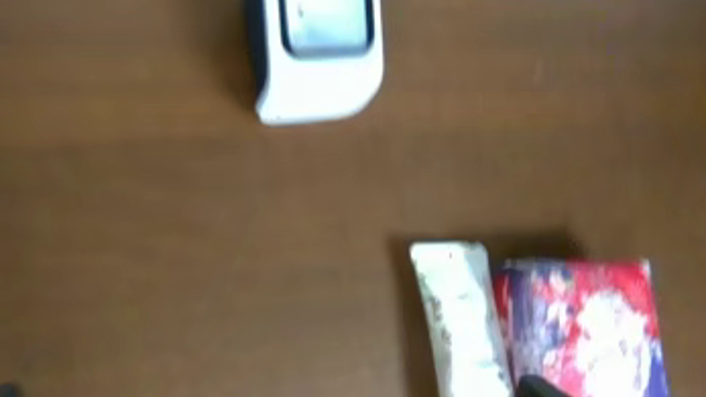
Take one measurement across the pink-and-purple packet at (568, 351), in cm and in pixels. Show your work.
Physical span ≈ 11.7 cm
Endpoints: (509, 351), (660, 351)
Span in pixels = 660 − 509 = 151 px
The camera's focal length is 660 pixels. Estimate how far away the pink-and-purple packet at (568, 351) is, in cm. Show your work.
Distance = focal length × physical span / span in pixels = 660 × 11.7 / 151 = 51.1 cm
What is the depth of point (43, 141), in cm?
46.0
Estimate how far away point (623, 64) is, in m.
0.646
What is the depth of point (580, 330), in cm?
48.1
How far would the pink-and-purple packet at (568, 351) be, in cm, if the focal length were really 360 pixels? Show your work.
Distance = focal length × physical span / span in pixels = 360 × 11.7 / 151 = 27.9 cm
